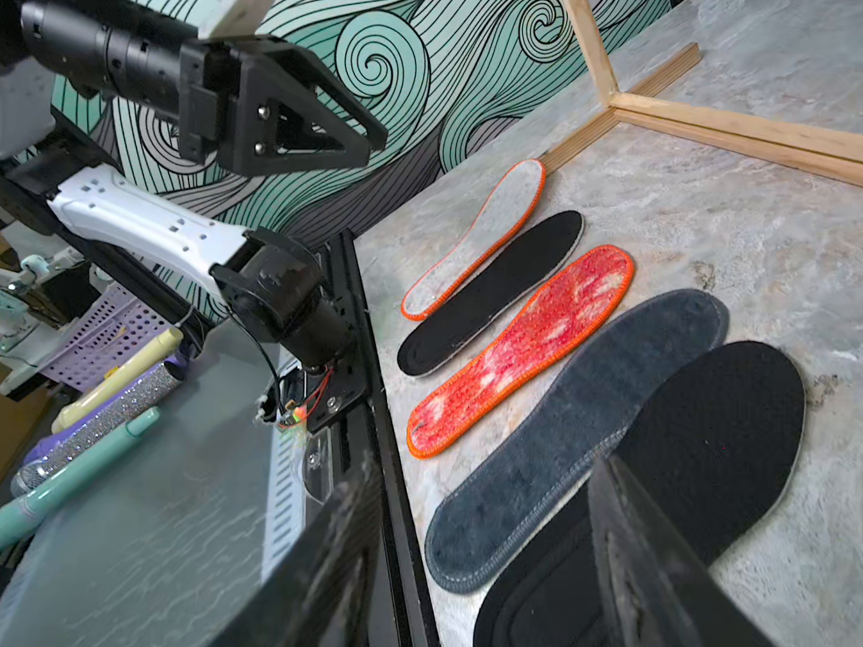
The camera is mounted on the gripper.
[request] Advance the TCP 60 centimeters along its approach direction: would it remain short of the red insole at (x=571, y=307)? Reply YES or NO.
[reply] NO
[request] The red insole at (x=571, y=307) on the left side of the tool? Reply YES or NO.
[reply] NO
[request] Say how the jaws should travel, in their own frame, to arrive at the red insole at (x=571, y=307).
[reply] right: 8.1 centimeters, then down: 11.2 centimeters, then forward: 26.5 centimeters
